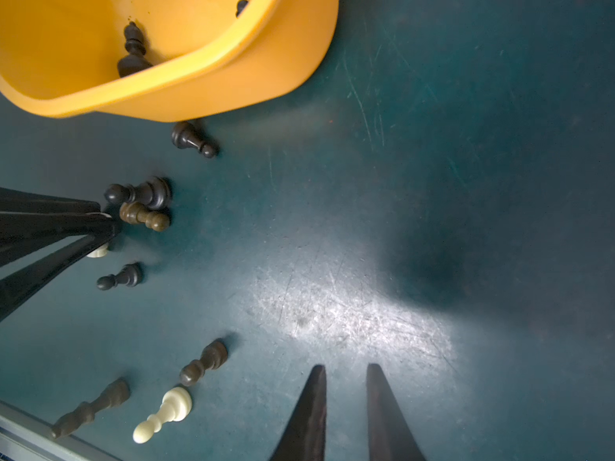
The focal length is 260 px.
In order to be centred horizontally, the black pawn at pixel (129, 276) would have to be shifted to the right.
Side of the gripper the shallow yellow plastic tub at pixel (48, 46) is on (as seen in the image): left
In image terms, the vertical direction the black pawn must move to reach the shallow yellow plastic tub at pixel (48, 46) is up.
